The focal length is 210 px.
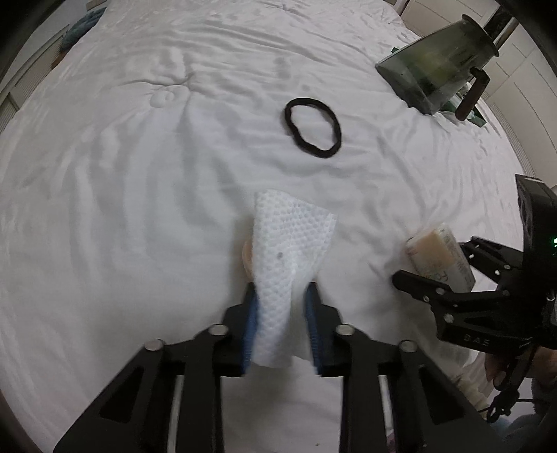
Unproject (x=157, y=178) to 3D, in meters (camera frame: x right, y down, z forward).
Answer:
(-0.093, -0.043, 0.140)

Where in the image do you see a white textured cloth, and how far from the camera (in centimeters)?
[291,251], 11.8 centimeters

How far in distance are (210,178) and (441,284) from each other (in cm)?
19.1

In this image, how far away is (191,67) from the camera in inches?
7.22

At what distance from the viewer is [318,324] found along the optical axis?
0.078 metres

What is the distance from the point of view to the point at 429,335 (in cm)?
15.3

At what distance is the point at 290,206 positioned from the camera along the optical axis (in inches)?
4.80

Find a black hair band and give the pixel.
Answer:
(313,127)

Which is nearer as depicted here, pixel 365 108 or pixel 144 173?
pixel 144 173

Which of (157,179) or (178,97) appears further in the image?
(178,97)

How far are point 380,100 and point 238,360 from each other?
12.84 inches

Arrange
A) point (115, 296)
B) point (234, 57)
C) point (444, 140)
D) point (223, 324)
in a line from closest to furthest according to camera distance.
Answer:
point (223, 324) < point (115, 296) < point (234, 57) < point (444, 140)

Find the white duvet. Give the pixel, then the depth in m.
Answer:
(122,174), 0.133 m

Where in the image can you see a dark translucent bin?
[437,78]

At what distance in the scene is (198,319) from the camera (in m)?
0.122

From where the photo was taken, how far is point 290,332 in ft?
0.351

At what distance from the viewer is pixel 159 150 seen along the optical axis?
146 millimetres

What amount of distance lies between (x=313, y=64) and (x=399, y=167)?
0.188 meters

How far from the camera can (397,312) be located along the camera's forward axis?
154 millimetres

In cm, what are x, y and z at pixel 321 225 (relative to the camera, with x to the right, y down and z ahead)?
(2.5, -0.6, 12.7)

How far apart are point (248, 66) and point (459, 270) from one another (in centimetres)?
31.0
